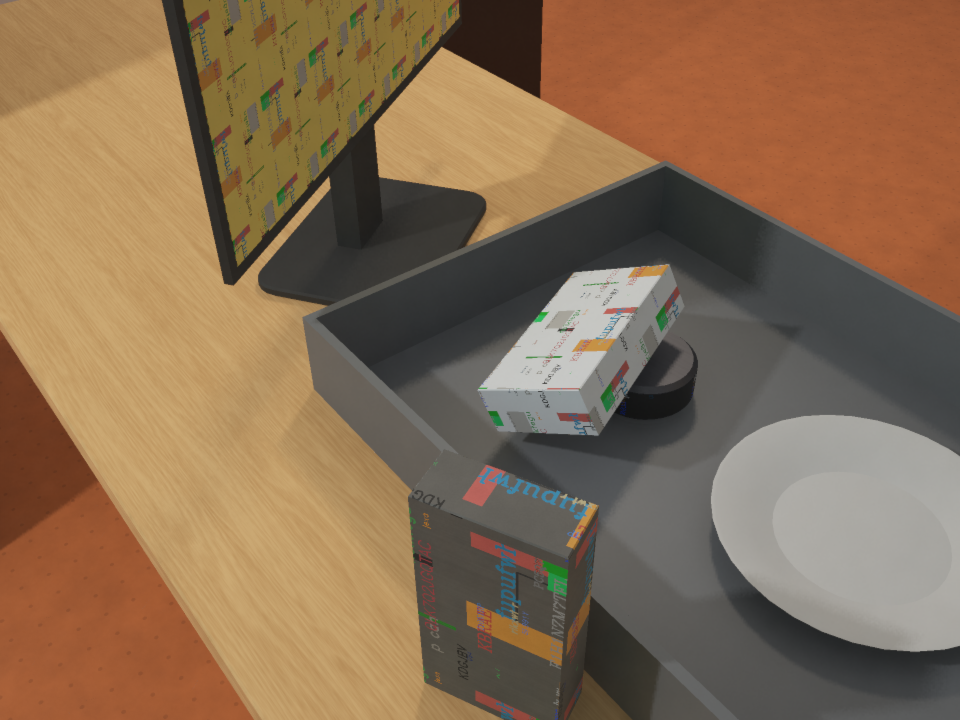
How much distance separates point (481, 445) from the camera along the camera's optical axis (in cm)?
76.7

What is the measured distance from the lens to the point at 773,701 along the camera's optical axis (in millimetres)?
597

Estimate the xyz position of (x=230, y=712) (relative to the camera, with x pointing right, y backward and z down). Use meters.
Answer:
(-0.318, -1.266, 0.449)

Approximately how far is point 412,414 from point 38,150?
71.1 centimetres

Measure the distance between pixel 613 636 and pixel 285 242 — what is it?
1.833 feet

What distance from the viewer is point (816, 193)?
2.221 metres

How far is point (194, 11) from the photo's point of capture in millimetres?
609

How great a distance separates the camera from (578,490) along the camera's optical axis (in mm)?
730

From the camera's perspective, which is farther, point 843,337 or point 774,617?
point 843,337

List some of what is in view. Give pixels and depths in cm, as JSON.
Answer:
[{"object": "plate", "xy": [847, 528], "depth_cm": 69.4}, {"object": "box", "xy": [502, 588], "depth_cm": 51.2}]

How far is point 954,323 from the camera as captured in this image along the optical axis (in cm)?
76.3

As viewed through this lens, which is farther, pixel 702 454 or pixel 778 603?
pixel 702 454

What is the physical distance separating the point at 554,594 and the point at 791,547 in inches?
10.15

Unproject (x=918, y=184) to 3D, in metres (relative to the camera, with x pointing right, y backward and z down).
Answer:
(0.991, -2.245, -0.396)

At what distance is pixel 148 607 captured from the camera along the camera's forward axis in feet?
4.565

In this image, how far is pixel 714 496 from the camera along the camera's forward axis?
69.7cm

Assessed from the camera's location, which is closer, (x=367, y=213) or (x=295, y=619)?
(x=295, y=619)

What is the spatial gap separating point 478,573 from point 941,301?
166.8 cm
